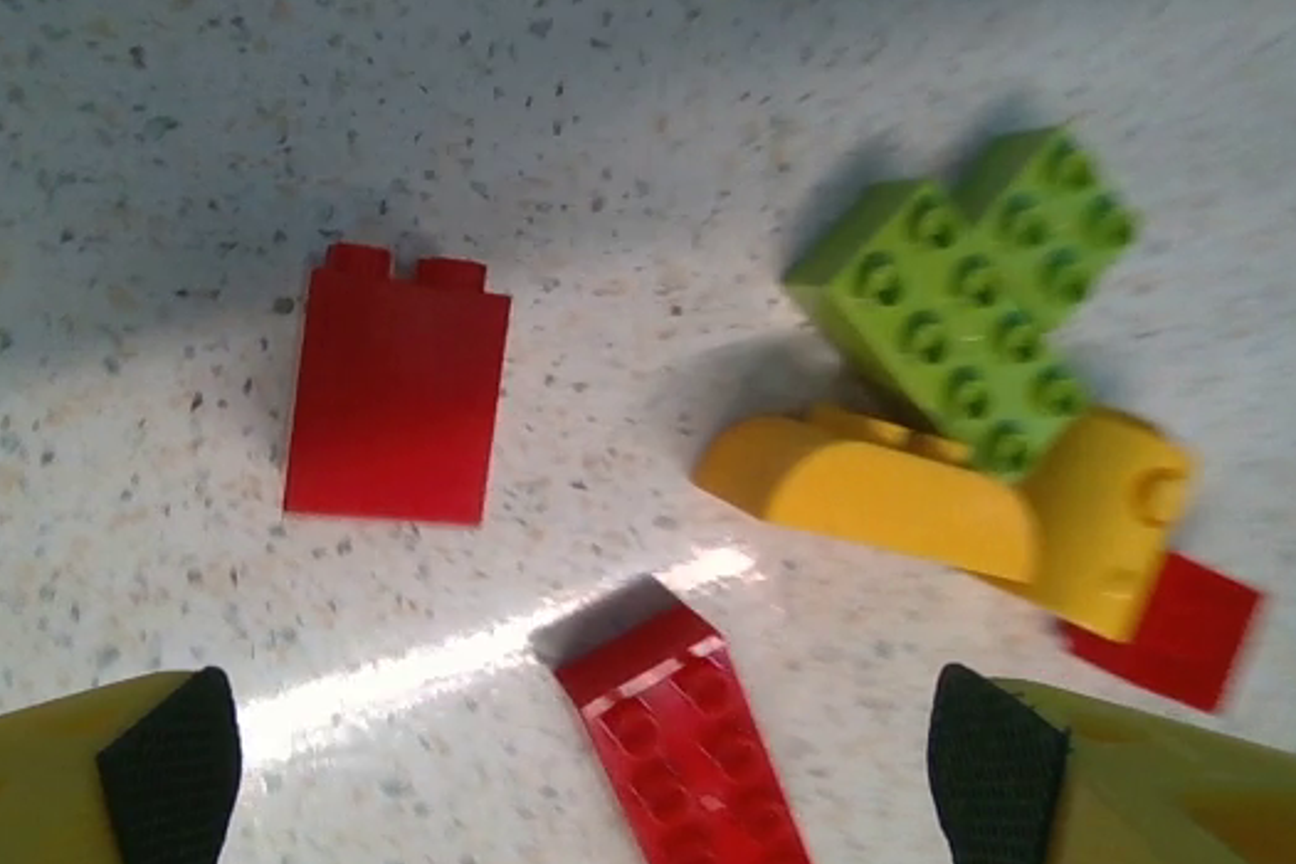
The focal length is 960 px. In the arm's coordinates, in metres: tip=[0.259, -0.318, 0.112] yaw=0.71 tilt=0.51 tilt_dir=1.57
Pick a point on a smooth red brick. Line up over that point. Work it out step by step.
Smooth red brick: at (396, 386)
Where the gripper would land: (446, 548)
Gap right in the image ≈ -0.008 m
Gap up in the image ≈ 0.026 m
Image right, in the arm's axes = (cos(yaw), sin(yaw)) = (cos(0.71), sin(0.71)) = (0.758, 0.652)
Image up, in the arm's axes = (-sin(yaw), cos(yaw)) = (-0.652, 0.758)
Move = gap right × image right + gap up × image up = -0.008 × (0.758, 0.652) + 0.026 × (-0.652, 0.758) = (-0.023, 0.014) m
Target = tip + move = (0.259, -0.318) + (-0.023, 0.014) = (0.236, -0.304) m
Length of the move = √((-0.023)² + 0.014²) = 0.027 m
Lined up before moving (within 0.02 m)? 0.027 ≥ 0.02, so no
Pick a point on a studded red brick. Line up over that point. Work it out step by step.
Studded red brick: at (687, 768)
Where the gripper would land: (446, 548)
Gap right in the image ≈ 0.049 m
Gap up in the image ≈ -0.052 m
Image right, in the arm's axes = (cos(yaw), sin(yaw)) = (cos(0.71), sin(0.71)) = (0.758, 0.652)
Image up, in the arm's axes = (-sin(yaw), cos(yaw)) = (-0.652, 0.758)
Move = gap right × image right + gap up × image up = 0.049 × (0.758, 0.652) + (-0.052) × (-0.652, 0.758) = (0.071, -0.007) m
Target = tip + move = (0.259, -0.318) + (0.071, -0.007) = (0.330, -0.325) m
Length of the move = √(0.071² + (-0.007)²) = 0.071 m
Lined up before moving (within 0.02 m)? 0.071 ≥ 0.02, so no
